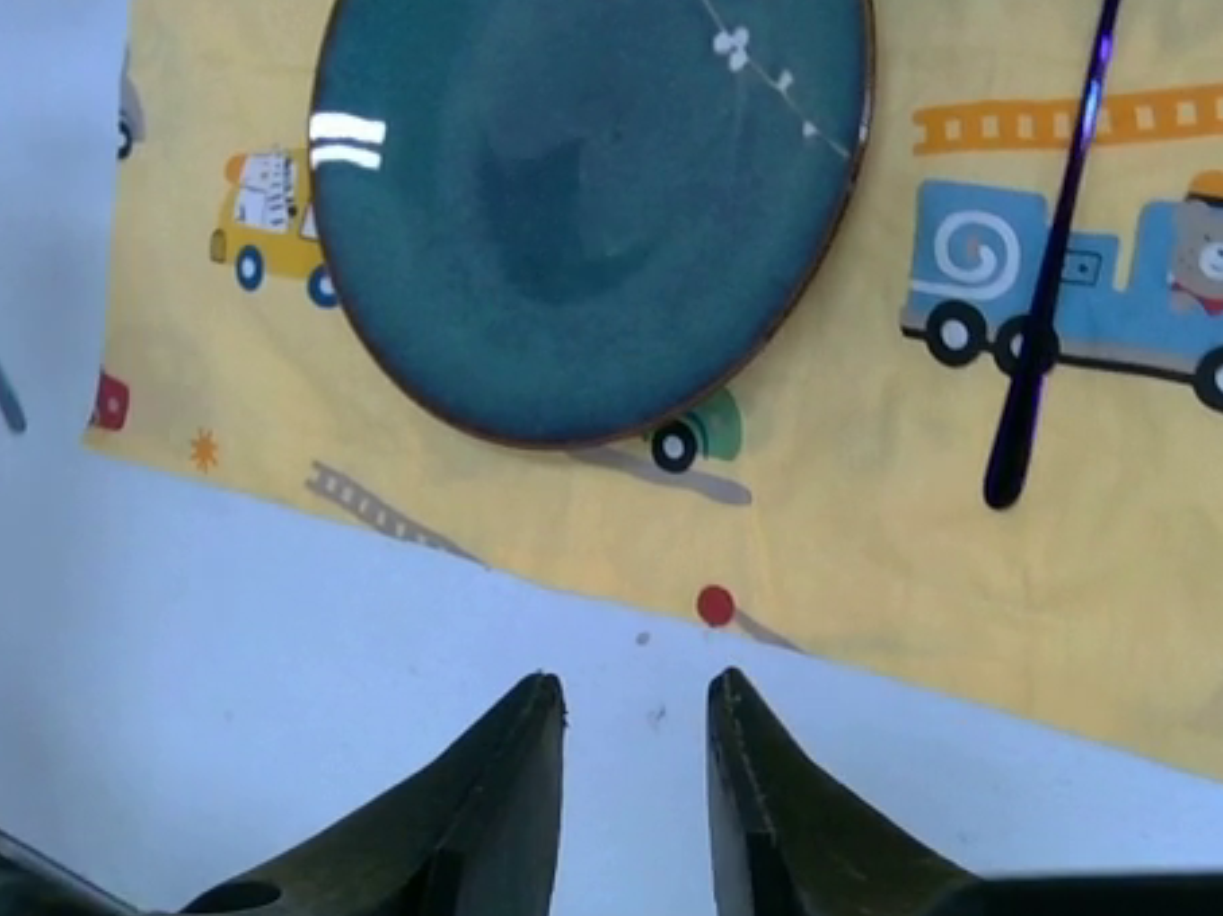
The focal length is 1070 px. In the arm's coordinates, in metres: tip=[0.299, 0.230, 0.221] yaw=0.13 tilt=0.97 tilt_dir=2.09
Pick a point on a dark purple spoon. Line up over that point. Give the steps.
Dark purple spoon: at (1016, 432)
Spot straight below the gripper: (966, 611)
Gap right in the picture ≈ 0.016 m
Gap up in the picture ≈ 0.051 m
Picture right, in the arm's axes = (cos(yaw), sin(yaw)) = (cos(0.13), sin(0.13)) = (0.992, 0.130)
Picture up, in the arm's axes = (-sin(yaw), cos(yaw)) = (-0.130, 0.992)
Move = gap right × picture right + gap up × picture up = 0.016 × (0.992, 0.130) + 0.051 × (-0.130, 0.992) = (0.009, 0.053) m
Goal = tip + move = (0.299, 0.230) + (0.009, 0.053) = (0.308, 0.283) m
Distance to move = √(0.009² + 0.053²) = 0.054 m
Lined up before the move (within 0.02 m)? 0.054 ≥ 0.02, so no
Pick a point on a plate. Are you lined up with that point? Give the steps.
Plate: at (591, 117)
Spot straight below the gripper: (966, 611)
Gap right in the picture ≈ -0.119 m
Gap up in the picture ≈ 0.164 m
Picture right, in the arm's axes = (cos(yaw), sin(yaw)) = (cos(0.13), sin(0.13)) = (0.992, 0.130)
Picture up, in the arm's axes = (-sin(yaw), cos(yaw)) = (-0.130, 0.992)
Move = gap right × picture right + gap up × picture up = -0.119 × (0.992, 0.130) + 0.164 × (-0.130, 0.992) = (-0.139, 0.147) m
Goal = tip + move = (0.299, 0.230) + (-0.139, 0.147) = (0.160, 0.377) m
Distance to move = √((-0.139)² + 0.147²) = 0.202 m
Lined up (within 0.02 m)? 0.202 ≥ 0.02, so no
